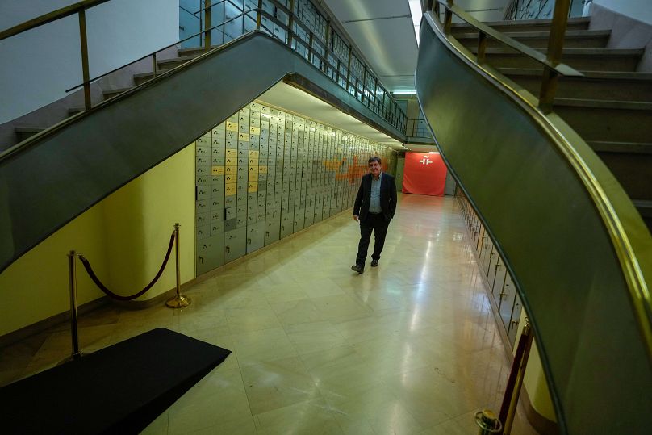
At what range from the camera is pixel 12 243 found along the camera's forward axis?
1277mm

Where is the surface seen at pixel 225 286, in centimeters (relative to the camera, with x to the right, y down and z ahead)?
(-124, 85, 378)

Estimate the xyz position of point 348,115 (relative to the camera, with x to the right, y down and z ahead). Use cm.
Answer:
(43, -192, 573)

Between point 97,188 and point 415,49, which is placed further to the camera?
point 415,49

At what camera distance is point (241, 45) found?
254cm

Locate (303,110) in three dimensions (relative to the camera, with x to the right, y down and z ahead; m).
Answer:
(-0.39, -1.89, 5.39)

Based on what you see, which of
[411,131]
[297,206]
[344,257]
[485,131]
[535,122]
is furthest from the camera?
[411,131]

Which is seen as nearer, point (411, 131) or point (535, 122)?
point (535, 122)

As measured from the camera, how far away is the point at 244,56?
2582 millimetres

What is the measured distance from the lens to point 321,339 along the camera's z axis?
2.77 m

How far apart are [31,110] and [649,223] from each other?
13.3ft

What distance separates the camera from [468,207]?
9.27 metres

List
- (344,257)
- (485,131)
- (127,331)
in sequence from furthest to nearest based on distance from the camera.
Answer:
(344,257) → (127,331) → (485,131)

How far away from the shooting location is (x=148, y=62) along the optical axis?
356 cm

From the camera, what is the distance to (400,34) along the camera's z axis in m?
9.06

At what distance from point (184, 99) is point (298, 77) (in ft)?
5.76

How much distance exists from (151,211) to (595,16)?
4393 millimetres

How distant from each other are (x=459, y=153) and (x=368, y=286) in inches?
110

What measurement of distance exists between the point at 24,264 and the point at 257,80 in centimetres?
247

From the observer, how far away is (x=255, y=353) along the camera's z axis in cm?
251

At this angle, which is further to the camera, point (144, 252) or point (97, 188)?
point (144, 252)

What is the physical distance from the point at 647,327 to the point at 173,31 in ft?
16.5

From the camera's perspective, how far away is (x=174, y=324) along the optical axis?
2889 mm
